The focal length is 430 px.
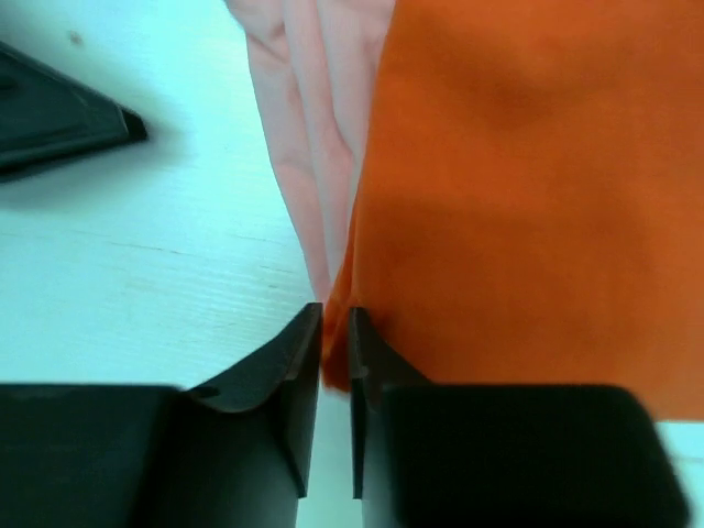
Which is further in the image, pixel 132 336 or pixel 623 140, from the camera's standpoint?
pixel 132 336

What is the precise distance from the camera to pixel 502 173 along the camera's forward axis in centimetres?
16.5

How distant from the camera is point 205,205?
0.737ft

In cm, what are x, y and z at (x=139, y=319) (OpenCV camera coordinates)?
(-11.9, 2.7, 23.8)

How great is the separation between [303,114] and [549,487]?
0.656 ft

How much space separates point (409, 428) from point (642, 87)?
0.191 meters

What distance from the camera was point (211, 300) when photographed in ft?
0.771

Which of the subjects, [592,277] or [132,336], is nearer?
[592,277]

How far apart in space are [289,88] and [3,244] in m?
0.178

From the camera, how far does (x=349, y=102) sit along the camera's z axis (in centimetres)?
19.5

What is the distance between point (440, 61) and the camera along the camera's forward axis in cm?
16.6

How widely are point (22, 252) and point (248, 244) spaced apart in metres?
0.125

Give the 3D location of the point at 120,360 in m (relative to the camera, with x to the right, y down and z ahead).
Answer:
(-0.132, 0.051, 0.244)

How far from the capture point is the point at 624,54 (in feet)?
0.539

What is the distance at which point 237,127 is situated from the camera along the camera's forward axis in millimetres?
216

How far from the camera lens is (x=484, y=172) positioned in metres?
0.165

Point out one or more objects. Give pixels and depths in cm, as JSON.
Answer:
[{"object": "orange shirt", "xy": [506, 165], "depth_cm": 16.5}]

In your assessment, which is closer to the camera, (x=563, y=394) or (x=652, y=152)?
(x=563, y=394)
